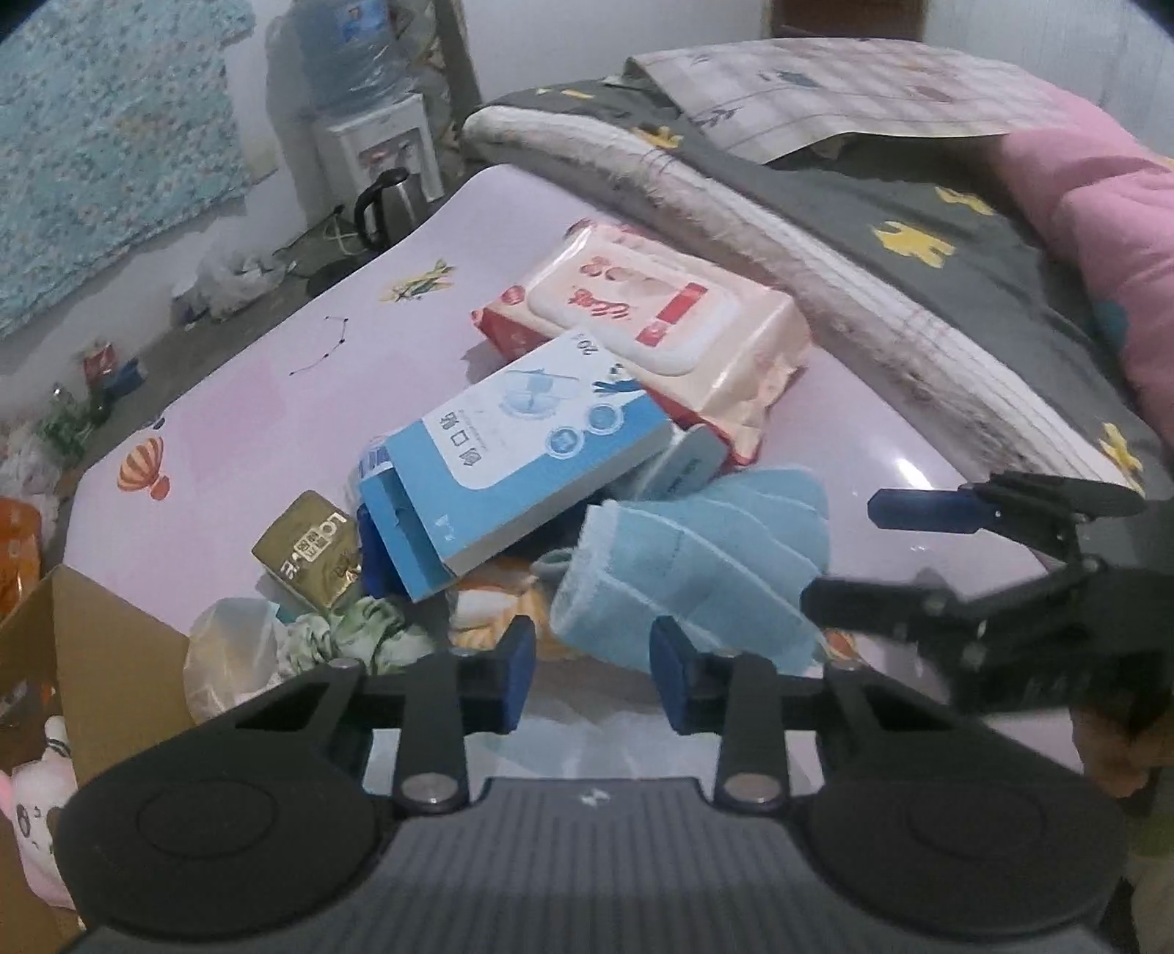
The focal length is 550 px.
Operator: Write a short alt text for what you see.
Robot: A gripper faces a pile of packets, boxes and cloth on a pale pink table beside a bed.
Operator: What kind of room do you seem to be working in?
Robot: A bedroom
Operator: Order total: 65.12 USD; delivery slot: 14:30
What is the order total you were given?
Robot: The order total is 65.12 USD.
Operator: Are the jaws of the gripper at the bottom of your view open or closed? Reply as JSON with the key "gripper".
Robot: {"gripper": "open"}
Operator: Seen from the camera, which is farther off, the kettle at (x=386, y=199) or the dark blanket at (x=918, y=243)?
Robot: The kettle
